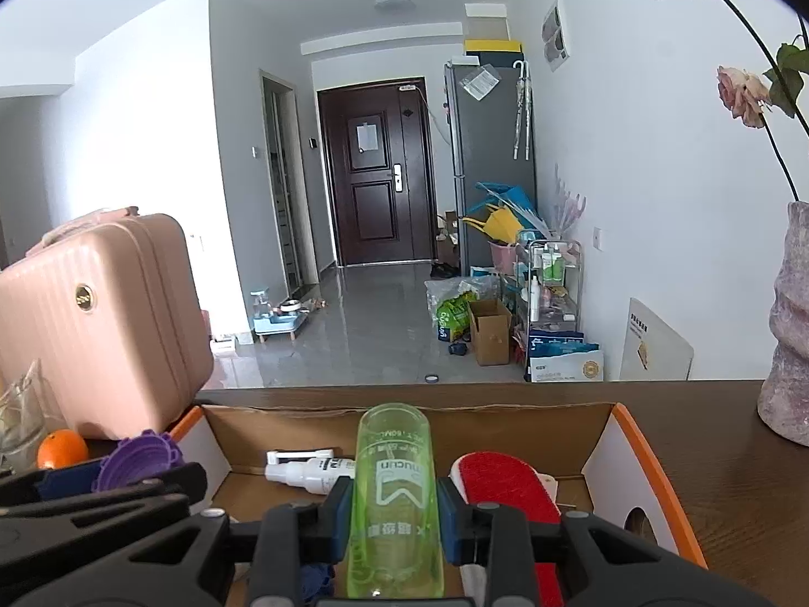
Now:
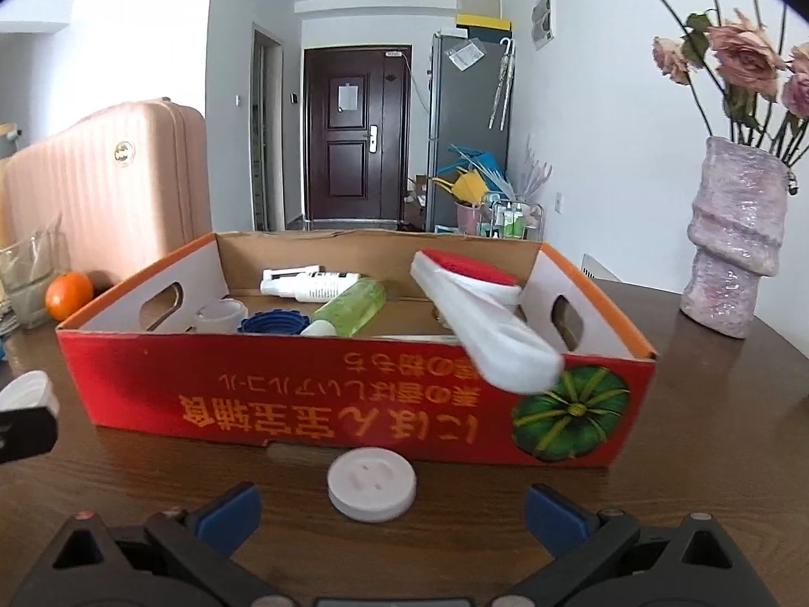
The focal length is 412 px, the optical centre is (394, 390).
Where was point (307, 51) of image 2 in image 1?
[320, 93]
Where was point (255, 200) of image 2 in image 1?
[284, 251]
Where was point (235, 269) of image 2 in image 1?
[234, 446]
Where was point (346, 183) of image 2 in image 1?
[376, 225]
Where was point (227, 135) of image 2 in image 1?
[247, 188]
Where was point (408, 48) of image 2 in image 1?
[421, 81]
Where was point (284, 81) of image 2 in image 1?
[300, 126]
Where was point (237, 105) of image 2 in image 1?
[254, 156]
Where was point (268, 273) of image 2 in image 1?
[273, 456]
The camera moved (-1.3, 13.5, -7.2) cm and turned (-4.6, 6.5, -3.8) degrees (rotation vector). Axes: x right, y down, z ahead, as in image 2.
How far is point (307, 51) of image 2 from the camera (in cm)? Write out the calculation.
Same point in image 1: (320, 93)
Lens distortion: too large to triangulate
Estimated depth ≈ 329.5 cm
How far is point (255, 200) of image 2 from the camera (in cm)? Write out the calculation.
Same point in image 1: (284, 251)
Lens distortion: too large to triangulate
Estimated depth ≈ 315.1 cm
